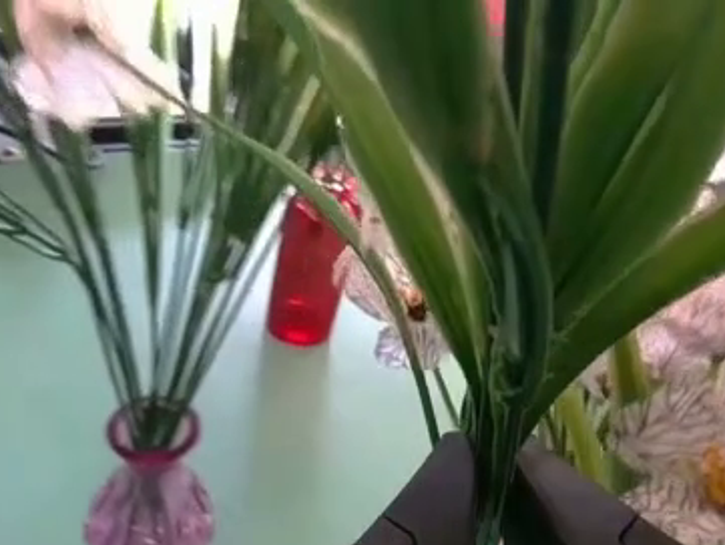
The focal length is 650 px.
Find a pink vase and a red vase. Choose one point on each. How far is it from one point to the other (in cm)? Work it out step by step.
Pink vase: at (149, 523), depth ~ 31.1 cm
Red vase: at (306, 294), depth ~ 47.5 cm
Difference in the image plane ~ 13.3 cm
Depth difference = 47.5 - 31.1 = 16.4 cm
Total distance = sqrt(difference in the image plane**2 + depth difference**2) = sqrt(13.3**2 + 16.4**2) = 21.1 cm
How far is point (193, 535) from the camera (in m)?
0.330
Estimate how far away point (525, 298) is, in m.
0.090
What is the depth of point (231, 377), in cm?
45.6
